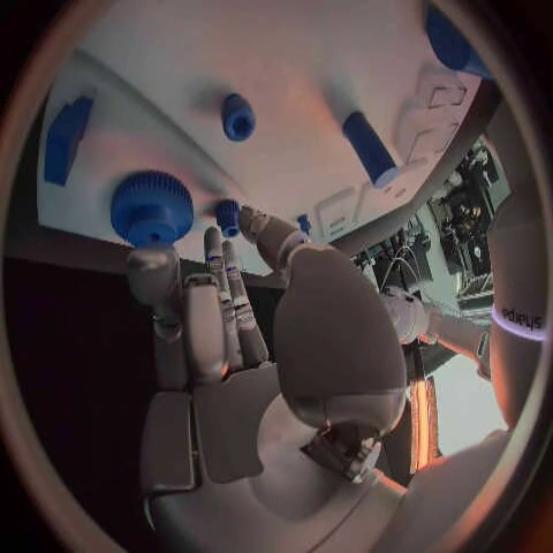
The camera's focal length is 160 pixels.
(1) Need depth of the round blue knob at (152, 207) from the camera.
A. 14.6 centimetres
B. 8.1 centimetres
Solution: B
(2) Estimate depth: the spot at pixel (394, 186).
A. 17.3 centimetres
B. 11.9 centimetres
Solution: A
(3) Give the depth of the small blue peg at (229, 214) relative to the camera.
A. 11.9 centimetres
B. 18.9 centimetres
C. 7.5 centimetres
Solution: A
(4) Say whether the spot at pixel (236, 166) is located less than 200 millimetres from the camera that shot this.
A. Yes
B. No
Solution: A
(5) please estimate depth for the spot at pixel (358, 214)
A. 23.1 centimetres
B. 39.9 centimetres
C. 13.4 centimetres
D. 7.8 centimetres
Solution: A
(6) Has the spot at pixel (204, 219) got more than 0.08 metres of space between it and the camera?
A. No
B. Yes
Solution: B
